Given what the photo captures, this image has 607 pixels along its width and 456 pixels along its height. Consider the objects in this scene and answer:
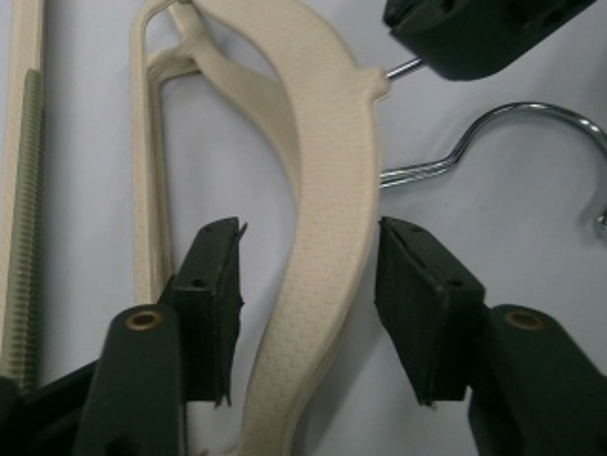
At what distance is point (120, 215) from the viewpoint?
146mm

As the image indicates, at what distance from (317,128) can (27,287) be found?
116 millimetres

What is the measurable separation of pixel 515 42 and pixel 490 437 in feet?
0.233

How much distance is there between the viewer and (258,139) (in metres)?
0.152

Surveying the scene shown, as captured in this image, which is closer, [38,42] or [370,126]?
[370,126]

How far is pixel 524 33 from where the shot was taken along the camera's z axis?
8.0 cm

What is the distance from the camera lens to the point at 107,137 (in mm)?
160

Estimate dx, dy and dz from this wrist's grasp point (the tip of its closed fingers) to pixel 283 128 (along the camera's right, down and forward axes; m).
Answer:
(-0.007, -0.043, 0.034)

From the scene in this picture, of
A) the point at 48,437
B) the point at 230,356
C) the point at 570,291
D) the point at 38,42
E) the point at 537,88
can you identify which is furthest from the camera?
the point at 38,42

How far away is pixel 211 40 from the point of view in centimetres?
16.8

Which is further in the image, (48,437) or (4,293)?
(4,293)

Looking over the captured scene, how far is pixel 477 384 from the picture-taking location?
2.90 inches

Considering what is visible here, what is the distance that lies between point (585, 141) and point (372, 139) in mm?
90

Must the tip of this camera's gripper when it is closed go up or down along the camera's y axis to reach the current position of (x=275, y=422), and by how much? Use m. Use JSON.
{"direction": "down", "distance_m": 0.036}

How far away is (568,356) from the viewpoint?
0.211ft

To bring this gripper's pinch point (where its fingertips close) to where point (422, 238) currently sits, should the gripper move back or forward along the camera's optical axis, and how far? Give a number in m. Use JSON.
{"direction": "back", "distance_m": 0.023}

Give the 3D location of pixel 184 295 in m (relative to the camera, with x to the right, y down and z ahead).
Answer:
(-0.021, 0.012, 0.071)

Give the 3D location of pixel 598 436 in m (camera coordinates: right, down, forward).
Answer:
(0.034, 0.024, 0.051)

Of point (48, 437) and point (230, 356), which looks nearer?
point (48, 437)

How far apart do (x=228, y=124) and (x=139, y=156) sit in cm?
3.6

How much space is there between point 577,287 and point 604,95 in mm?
69

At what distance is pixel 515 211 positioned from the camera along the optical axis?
13.3 cm

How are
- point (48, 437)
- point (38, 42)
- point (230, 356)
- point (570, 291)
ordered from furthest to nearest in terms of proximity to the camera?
point (38, 42) → point (570, 291) → point (230, 356) → point (48, 437)

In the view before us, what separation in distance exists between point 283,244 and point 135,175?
63 millimetres

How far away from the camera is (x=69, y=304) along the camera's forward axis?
5.31 inches

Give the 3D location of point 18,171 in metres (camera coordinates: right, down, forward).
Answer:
(-0.115, -0.023, 0.155)

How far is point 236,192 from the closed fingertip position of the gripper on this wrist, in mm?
44
